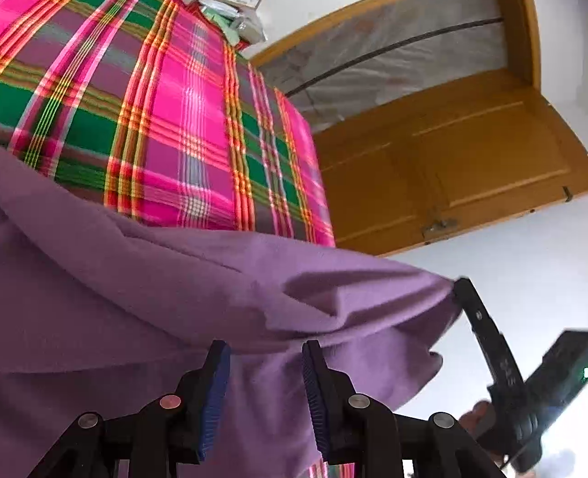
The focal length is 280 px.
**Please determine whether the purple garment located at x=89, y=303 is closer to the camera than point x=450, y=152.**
Yes

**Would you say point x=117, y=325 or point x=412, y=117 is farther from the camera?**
Point x=412, y=117

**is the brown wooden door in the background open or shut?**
the brown wooden door looks shut.

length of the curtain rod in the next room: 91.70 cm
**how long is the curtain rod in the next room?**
91.70 cm

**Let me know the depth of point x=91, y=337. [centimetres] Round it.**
10 centimeters

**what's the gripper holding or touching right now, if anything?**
the gripper at the right is holding the edge of the purple fabric.

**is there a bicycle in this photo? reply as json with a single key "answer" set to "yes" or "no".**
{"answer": "no"}

